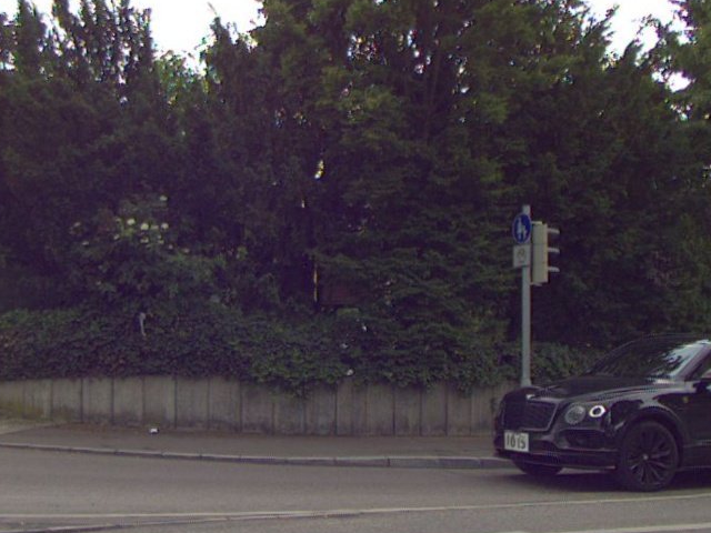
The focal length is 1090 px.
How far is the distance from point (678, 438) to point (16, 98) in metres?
10.6

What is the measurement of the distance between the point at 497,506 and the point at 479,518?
86 centimetres

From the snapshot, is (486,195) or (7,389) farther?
(486,195)

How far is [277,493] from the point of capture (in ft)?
32.4

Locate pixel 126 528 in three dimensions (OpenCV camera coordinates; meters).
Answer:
(-1.72, 1.88, 7.93)

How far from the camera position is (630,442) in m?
12.5

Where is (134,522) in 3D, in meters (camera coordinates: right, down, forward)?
(-1.71, 1.90, 8.24)

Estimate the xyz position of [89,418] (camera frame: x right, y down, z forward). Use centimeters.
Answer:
(-385, 210, 1537)

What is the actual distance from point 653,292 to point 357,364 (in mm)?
6163

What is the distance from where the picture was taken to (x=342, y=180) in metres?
18.1

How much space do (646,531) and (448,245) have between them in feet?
29.8

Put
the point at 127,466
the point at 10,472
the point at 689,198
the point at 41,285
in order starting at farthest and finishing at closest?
the point at 689,198, the point at 41,285, the point at 127,466, the point at 10,472

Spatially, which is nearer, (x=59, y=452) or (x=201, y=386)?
(x=59, y=452)

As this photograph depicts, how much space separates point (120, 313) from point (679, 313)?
33.4 ft

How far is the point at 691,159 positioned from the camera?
21.8 metres

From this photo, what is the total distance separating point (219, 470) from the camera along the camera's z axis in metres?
11.5

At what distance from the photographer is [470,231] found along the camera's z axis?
57.1 feet

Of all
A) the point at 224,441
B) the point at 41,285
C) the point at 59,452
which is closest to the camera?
the point at 59,452

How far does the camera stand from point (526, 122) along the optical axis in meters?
18.6

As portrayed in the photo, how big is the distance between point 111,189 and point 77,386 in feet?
9.94

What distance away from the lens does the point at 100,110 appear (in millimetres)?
16382

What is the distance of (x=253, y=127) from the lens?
1728cm

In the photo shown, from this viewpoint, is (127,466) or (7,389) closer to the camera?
(127,466)
